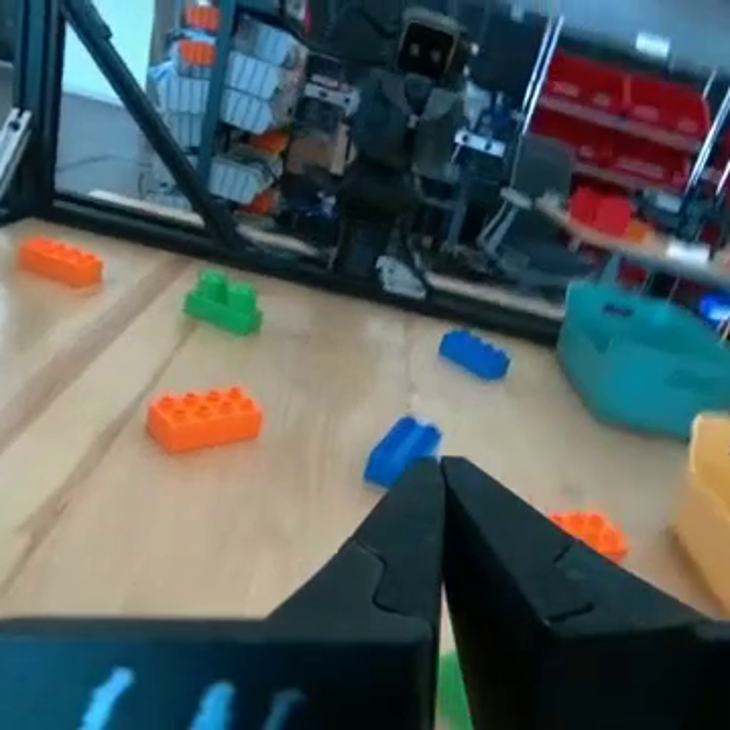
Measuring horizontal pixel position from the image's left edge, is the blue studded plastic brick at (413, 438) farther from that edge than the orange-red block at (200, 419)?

yes

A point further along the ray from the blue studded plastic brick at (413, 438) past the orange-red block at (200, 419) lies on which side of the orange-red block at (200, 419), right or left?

left

